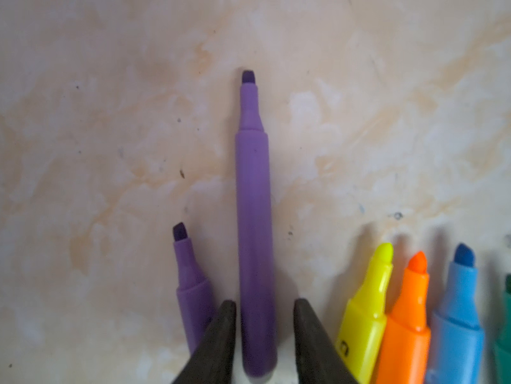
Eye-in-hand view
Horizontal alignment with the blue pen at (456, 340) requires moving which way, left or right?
right

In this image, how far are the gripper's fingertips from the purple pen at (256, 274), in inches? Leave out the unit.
0.7

